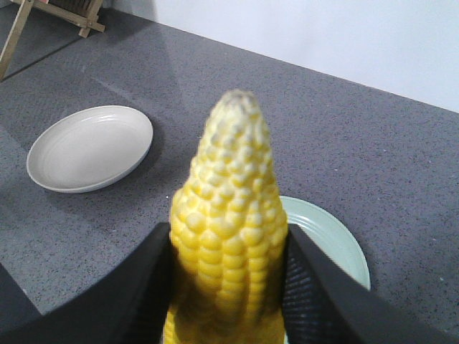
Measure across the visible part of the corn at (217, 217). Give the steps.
True span ~ 3.5 cm
Edge pixels: (170, 216), (286, 219)
Span in the image = sqrt((286 - 170)**2 + (219 - 216)**2) = 116 px
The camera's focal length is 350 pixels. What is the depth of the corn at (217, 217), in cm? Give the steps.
Depth = focal length * true span / span in the image = 350 * 3.5 / 116 = 10.6 cm
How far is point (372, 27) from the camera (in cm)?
57.6
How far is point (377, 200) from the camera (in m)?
0.471
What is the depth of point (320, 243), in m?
0.425
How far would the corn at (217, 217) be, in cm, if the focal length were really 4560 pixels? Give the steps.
Depth = focal length * true span / span in the image = 4560 * 3.5 / 116 = 137.6 cm
